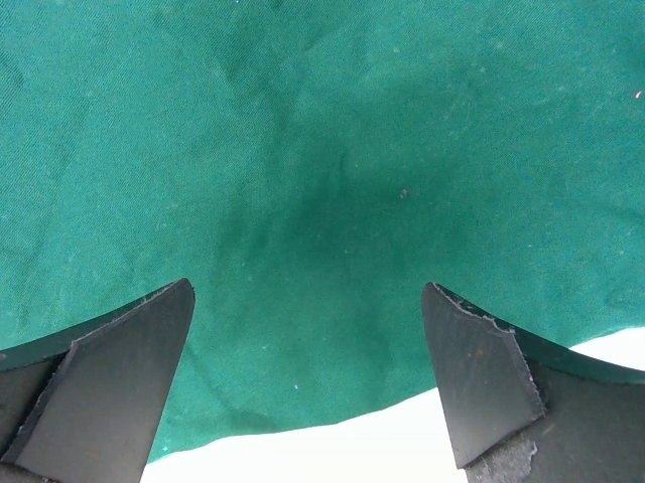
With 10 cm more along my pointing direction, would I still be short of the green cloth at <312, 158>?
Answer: nope
